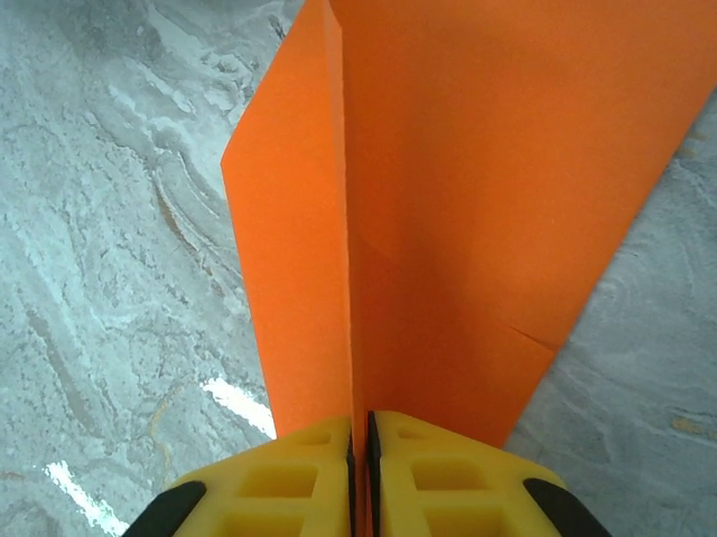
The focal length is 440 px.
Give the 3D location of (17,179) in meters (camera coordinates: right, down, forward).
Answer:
(-0.112, -0.029, 0.142)

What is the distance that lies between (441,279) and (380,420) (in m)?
0.032

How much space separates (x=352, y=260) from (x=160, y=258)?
0.188 feet

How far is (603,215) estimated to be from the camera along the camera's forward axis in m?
0.086

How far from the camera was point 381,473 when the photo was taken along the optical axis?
0.065 meters

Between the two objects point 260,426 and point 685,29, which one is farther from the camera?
point 260,426

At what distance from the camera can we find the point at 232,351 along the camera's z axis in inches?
4.37

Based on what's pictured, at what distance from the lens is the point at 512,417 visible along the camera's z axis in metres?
0.089

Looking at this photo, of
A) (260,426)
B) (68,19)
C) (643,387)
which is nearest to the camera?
(643,387)

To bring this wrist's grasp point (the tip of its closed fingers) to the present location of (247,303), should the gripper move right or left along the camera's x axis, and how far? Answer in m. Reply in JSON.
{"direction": "left", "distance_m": 0.030}

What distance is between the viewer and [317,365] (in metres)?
0.103

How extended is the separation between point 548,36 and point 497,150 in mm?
26

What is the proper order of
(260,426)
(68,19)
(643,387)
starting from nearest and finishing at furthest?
1. (643,387)
2. (260,426)
3. (68,19)

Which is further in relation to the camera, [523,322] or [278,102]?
[278,102]

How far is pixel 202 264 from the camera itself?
0.116 metres

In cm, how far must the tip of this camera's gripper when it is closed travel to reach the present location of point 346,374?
1.4

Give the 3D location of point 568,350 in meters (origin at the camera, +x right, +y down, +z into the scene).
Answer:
(0.042, 0.016, 0.087)

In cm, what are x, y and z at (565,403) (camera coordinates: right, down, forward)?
(4.1, 2.7, 8.7)

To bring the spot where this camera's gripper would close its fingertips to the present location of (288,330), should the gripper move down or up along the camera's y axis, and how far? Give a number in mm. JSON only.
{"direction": "up", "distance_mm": 20}

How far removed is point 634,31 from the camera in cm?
8.5

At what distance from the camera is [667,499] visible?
8.0cm

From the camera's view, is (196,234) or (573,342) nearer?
(573,342)

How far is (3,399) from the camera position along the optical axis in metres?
0.135

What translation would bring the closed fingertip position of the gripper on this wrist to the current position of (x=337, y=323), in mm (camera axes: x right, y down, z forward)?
(-6, -23, 9)

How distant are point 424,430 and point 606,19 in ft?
0.290

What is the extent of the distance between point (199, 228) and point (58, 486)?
86 mm
